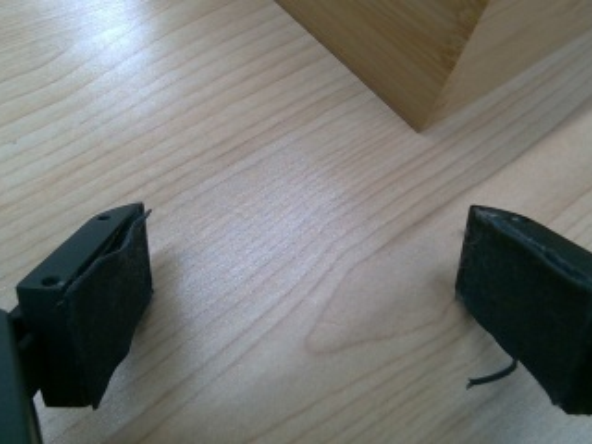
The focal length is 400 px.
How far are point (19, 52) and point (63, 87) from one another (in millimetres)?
26

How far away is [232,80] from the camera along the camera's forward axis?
0.133 metres

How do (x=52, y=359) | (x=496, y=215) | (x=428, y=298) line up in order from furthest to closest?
(x=428, y=298)
(x=496, y=215)
(x=52, y=359)

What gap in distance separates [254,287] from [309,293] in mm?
14

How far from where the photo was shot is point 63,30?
0.140m

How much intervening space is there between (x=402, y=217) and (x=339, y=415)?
54 millimetres

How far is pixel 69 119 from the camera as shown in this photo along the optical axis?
12.3 cm

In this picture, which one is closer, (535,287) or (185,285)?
(535,287)

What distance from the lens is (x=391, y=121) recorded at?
129mm

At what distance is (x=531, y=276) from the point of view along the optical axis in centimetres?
7.3

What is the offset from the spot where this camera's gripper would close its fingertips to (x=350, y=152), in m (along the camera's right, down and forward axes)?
(0.016, -0.029, 0.009)

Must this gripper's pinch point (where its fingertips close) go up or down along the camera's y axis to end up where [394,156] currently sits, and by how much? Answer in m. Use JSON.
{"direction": "up", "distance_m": 0.027}

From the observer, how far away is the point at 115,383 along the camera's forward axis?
0.298ft

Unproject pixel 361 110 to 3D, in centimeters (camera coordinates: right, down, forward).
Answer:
(2.1, -3.6, 13.0)

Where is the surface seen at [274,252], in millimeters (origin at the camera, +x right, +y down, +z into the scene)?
(-6, 8, 108)

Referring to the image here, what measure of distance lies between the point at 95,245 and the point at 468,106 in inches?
4.67

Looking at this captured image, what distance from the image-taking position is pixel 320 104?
13.1cm

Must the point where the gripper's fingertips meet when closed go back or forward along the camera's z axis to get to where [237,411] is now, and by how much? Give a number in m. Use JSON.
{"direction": "back", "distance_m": 0.024}

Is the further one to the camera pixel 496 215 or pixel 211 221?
pixel 211 221

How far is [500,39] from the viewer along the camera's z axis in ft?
0.356

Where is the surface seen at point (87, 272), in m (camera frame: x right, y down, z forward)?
(-0.034, 0.008, 0.063)

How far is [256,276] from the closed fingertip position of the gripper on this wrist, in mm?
16

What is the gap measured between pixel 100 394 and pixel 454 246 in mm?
92

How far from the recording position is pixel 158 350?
95 millimetres

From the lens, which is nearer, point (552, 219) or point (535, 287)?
point (535, 287)

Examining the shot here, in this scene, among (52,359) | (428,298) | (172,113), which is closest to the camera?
(52,359)

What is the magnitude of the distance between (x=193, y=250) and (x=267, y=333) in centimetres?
3.0
